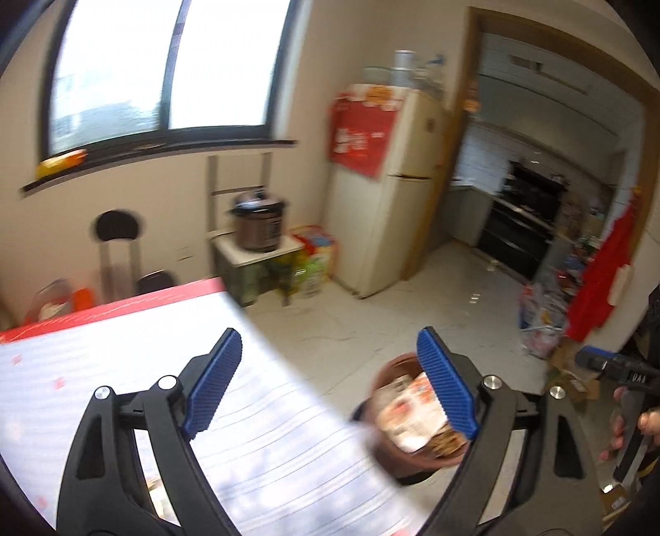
<question>Depth-wise, how much farther is the spot at column 318, row 375 than the bin at column 412, row 416? Report lengths in mm.</question>
<answer>772 millimeters</answer>
